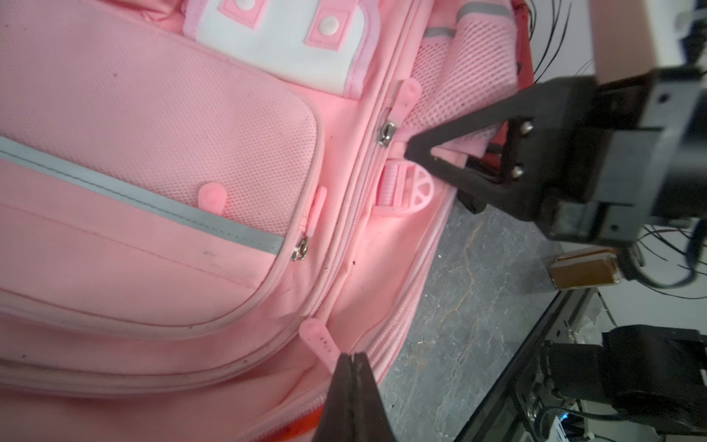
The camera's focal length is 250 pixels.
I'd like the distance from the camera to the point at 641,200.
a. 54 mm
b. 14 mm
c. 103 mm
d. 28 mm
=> c.
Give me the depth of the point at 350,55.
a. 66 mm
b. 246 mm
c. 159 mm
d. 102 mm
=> c.
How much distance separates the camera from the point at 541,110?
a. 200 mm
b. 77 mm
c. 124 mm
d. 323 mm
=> c.
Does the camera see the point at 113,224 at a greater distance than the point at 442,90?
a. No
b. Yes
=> a.
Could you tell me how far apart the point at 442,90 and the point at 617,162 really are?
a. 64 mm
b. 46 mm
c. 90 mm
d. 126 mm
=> c.
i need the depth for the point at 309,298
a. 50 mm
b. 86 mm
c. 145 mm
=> c.
